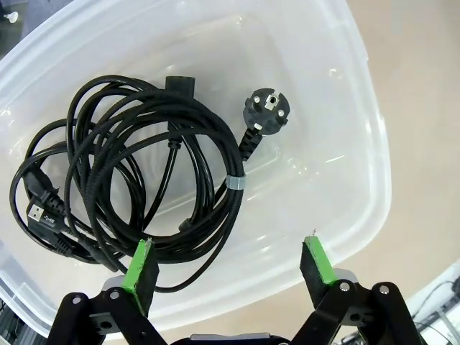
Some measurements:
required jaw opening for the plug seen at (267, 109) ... 1.3 inches.
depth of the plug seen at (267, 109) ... 7.4 inches.
